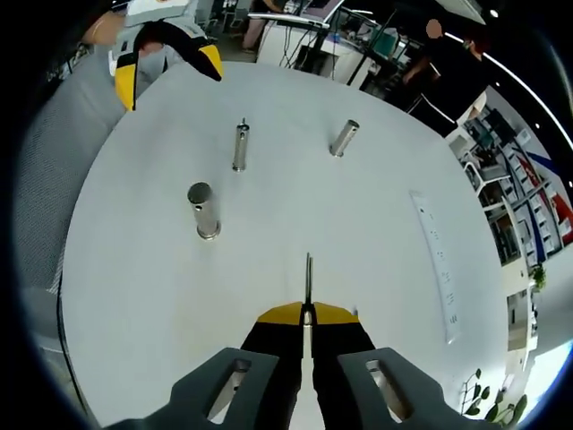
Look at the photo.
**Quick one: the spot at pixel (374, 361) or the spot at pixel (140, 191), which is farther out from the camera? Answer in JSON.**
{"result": "spot at pixel (140, 191)"}

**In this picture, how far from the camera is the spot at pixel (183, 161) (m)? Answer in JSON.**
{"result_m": 0.205}

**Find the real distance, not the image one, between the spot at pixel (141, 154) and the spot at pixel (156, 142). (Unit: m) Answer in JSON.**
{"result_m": 0.028}

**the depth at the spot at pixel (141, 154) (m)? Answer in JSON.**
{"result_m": 0.188}

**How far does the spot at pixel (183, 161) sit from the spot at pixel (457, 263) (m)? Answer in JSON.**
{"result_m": 0.525}

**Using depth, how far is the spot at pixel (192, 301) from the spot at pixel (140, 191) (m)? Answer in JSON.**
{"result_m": 0.146}

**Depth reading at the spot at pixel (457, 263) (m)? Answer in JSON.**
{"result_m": 0.292}

